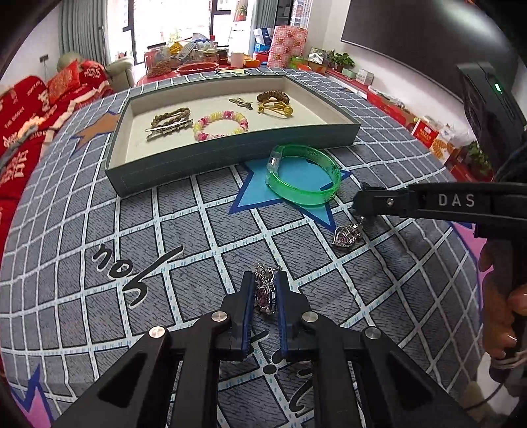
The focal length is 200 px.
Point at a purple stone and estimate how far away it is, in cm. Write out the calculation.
Location: (262, 293)
Opposite edges: (263, 264), (267, 315)
Span in pixels = sqrt((267 - 263)^2 + (315 - 264)^2) = 51 px
True span ≈ 3.4 cm
Distance from the camera = focal length * true span / span in pixels = 200 * 3.4 / 51 = 13.3 cm
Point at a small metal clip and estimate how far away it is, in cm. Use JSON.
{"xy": [240, 103], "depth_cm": 27.6}
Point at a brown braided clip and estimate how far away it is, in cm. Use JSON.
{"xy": [170, 122], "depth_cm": 21.7}
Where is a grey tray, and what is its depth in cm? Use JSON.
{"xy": [231, 155], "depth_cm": 18.2}
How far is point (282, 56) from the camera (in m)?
1.89
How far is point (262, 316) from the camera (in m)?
0.12
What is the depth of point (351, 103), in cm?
36.4
